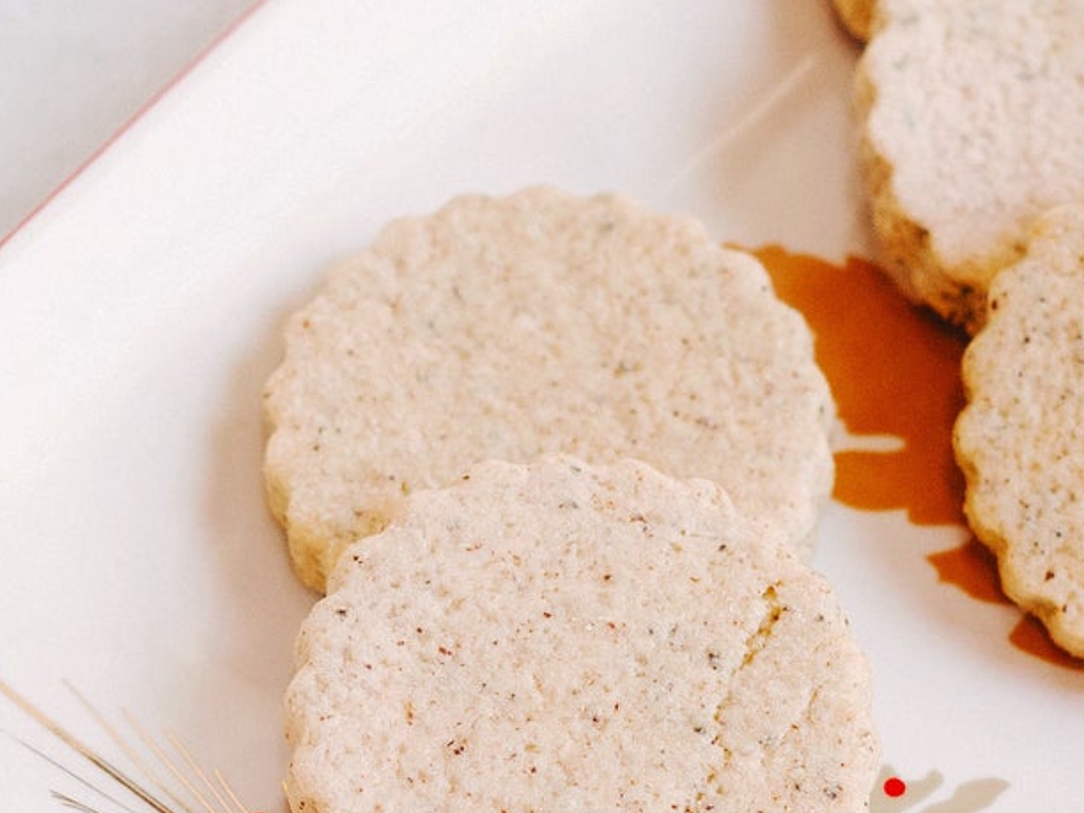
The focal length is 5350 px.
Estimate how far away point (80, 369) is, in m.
0.561
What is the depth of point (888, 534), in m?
0.562
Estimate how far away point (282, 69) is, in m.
0.572
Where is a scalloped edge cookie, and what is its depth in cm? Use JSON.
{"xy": [578, 737], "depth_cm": 53.1}
